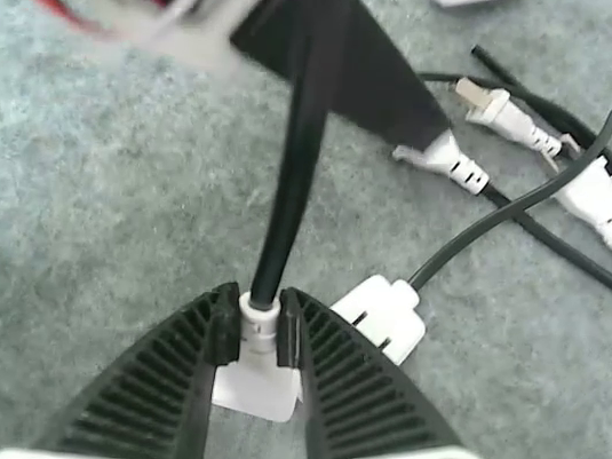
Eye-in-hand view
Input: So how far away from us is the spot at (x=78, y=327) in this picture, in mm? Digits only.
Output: 179
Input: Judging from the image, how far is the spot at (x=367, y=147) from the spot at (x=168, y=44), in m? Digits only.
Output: 0.130
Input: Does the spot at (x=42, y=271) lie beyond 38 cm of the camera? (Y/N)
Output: N
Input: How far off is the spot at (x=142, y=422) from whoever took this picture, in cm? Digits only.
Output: 8.4
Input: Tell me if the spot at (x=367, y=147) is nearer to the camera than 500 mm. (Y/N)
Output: Y
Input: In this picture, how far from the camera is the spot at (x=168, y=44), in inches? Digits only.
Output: 3.7
